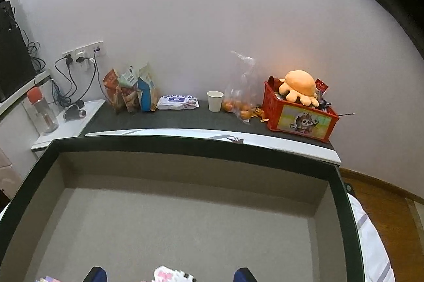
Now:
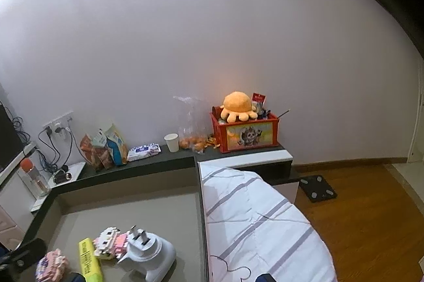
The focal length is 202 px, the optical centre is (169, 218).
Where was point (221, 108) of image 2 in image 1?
[280, 81]
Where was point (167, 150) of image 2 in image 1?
[206, 107]
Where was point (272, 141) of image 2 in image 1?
[324, 137]
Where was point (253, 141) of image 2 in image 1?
[306, 129]
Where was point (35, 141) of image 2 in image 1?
[50, 69]
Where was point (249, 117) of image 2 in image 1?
[311, 103]
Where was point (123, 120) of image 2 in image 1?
[161, 62]
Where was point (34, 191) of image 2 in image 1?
[38, 125]
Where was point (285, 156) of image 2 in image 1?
[336, 159]
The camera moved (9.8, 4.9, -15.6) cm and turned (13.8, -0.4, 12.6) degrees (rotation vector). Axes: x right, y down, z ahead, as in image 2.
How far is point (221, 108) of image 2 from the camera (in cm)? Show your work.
Same point in image 1: (280, 81)
Lens distortion: too large to triangulate
Depth: about 92.6 cm
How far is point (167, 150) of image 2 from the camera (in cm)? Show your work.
Same point in image 1: (206, 107)
Lens distortion: too large to triangulate
Depth: about 110.3 cm
